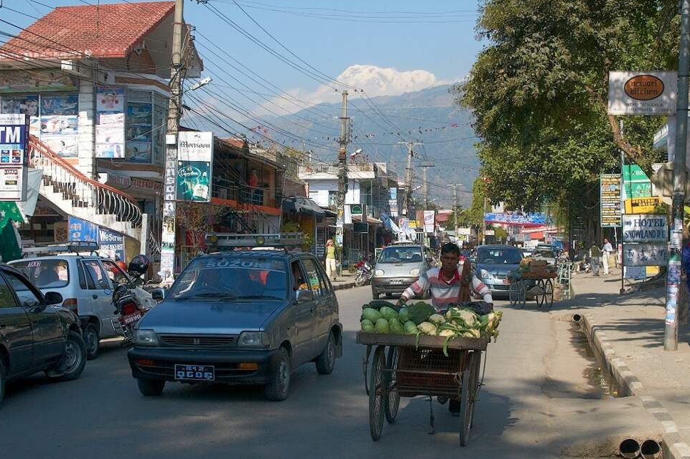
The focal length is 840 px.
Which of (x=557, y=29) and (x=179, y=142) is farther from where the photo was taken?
(x=179, y=142)

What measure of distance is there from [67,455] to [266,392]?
2.84 m

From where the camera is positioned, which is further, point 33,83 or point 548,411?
point 33,83

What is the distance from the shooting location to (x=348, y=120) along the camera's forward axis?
158 feet

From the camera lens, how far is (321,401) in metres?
9.62

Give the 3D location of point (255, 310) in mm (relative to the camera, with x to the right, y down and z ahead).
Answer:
(-1018, 924, 9550)

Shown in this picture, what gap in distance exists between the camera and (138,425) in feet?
26.6

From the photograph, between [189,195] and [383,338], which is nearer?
[383,338]

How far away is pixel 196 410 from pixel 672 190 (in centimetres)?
806

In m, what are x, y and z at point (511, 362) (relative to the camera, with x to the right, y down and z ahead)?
(2.70, 2.15, 13.54)

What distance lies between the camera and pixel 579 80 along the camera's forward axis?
17645 millimetres

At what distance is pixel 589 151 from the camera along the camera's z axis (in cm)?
4069

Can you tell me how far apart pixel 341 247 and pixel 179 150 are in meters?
22.0

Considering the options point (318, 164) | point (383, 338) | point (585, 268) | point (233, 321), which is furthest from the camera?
point (318, 164)

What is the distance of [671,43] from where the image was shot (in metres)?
15.6

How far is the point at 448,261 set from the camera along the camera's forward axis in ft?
28.4

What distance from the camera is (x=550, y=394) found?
10.8m

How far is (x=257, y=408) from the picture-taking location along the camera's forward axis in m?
9.09

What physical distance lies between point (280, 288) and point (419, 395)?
3099 mm

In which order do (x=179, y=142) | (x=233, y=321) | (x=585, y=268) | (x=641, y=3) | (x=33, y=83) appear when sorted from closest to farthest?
1. (x=233, y=321)
2. (x=641, y=3)
3. (x=179, y=142)
4. (x=33, y=83)
5. (x=585, y=268)

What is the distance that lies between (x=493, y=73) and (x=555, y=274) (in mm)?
6627

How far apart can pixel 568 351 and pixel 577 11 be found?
7.05m

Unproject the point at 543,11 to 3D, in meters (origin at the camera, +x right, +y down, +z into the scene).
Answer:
(4.24, -4.66, 17.85)
